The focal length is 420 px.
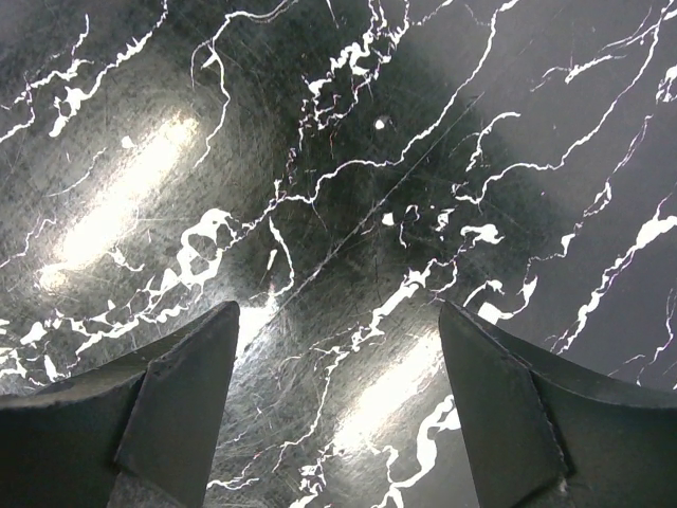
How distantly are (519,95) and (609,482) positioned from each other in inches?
8.04

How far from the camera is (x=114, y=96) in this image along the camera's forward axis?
200mm

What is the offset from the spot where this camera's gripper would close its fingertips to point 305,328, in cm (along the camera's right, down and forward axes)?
(-1.9, 1.9, 7.7)

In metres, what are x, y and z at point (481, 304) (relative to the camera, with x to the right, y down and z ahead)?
(0.078, 0.026, 0.233)

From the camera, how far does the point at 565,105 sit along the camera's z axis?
0.722ft

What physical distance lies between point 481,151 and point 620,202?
0.286 feet

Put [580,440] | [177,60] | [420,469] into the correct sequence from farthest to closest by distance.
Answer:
[420,469] → [177,60] → [580,440]

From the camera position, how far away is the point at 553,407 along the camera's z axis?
0.233ft

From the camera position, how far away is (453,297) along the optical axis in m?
0.231

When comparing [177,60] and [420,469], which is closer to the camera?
[177,60]

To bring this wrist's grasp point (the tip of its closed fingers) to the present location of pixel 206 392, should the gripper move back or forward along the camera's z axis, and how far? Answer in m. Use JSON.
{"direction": "back", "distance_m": 0.034}

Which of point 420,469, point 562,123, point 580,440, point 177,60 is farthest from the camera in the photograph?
point 420,469

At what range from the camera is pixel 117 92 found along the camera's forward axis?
0.200 meters

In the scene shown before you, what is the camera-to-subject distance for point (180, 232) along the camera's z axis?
213mm

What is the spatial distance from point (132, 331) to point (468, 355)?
7.03 inches

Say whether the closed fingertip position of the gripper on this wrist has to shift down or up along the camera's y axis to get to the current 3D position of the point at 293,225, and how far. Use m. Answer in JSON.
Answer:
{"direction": "up", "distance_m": 0.036}

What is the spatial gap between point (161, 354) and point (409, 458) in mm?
195

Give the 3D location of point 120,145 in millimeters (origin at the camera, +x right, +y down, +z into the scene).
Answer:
(-110, -56, 204)

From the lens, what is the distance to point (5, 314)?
212 mm

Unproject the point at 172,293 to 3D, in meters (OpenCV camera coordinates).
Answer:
(-0.089, 0.018, 0.217)

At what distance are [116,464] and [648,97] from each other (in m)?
0.284

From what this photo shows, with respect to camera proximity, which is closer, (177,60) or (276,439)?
(177,60)

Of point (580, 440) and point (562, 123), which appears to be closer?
point (580, 440)

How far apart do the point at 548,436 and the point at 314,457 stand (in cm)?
19.3

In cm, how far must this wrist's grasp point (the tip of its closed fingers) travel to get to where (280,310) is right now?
8.1

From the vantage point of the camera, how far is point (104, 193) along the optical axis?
0.677ft

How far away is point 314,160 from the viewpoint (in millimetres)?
213
